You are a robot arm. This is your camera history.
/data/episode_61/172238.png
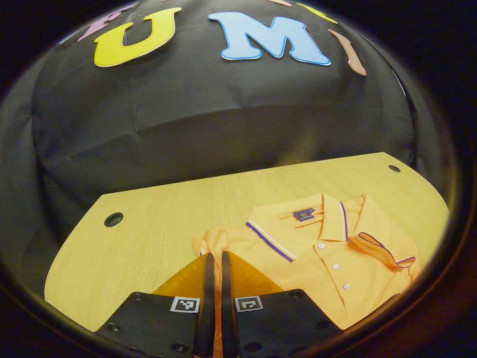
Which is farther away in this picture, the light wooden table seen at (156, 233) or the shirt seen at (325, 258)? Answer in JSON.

{"result": "light wooden table"}

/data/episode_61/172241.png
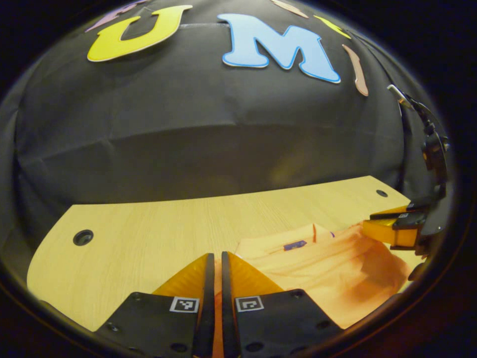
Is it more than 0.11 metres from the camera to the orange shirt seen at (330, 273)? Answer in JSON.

{"result": true}

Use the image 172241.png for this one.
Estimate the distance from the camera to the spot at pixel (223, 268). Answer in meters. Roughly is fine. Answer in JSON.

{"result_m": 0.11}

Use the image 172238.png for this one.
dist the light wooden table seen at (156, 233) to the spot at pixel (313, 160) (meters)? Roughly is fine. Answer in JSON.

{"result_m": 0.49}

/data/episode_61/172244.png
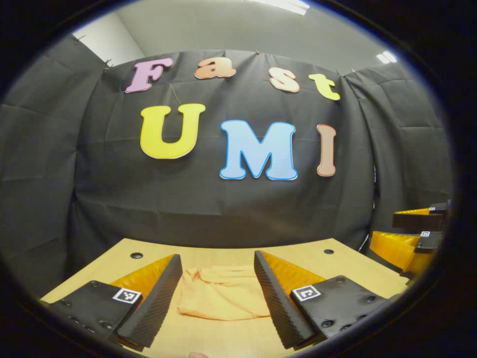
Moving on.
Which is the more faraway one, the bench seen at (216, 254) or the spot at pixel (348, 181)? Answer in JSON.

{"result": "spot at pixel (348, 181)"}

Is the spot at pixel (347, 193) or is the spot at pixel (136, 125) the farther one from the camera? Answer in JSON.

{"result": "spot at pixel (347, 193)"}

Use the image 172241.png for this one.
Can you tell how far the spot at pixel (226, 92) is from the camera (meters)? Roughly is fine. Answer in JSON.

{"result_m": 0.30}

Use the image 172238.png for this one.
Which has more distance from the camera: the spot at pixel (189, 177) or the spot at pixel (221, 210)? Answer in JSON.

{"result": "spot at pixel (189, 177)"}

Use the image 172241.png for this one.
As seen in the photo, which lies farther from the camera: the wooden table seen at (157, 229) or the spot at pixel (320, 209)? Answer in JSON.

{"result": "spot at pixel (320, 209)"}

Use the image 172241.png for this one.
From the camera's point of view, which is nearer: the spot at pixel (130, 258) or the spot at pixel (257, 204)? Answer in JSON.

{"result": "spot at pixel (130, 258)"}

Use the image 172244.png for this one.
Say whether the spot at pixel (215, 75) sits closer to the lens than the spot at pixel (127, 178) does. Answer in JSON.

{"result": false}

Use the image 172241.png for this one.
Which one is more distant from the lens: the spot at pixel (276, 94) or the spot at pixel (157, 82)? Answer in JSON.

{"result": "spot at pixel (276, 94)"}

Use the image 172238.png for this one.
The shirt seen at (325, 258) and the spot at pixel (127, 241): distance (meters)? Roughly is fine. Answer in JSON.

{"result_m": 0.33}

